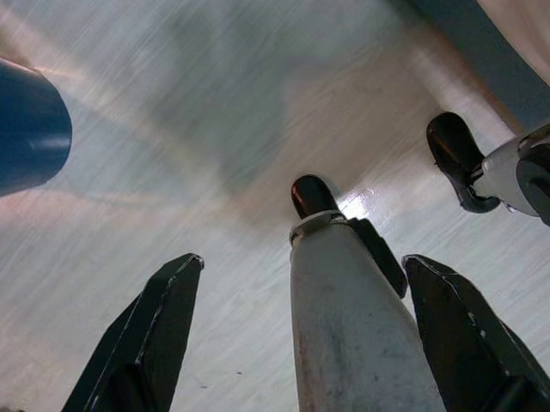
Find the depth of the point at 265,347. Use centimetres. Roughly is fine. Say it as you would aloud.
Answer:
sixty-eight centimetres
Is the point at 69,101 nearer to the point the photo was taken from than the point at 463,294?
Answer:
no
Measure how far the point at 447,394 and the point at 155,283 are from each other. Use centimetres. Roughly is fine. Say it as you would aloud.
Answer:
eight centimetres
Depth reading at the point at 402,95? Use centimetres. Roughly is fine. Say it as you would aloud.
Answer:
fifty-nine centimetres
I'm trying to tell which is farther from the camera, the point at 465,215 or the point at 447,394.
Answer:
the point at 465,215
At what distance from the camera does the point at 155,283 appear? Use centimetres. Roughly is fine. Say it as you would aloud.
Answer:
nine centimetres
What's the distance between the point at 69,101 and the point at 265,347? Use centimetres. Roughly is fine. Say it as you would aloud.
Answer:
fifty-eight centimetres
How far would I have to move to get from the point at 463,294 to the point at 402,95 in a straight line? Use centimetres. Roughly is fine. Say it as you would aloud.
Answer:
fifty-eight centimetres
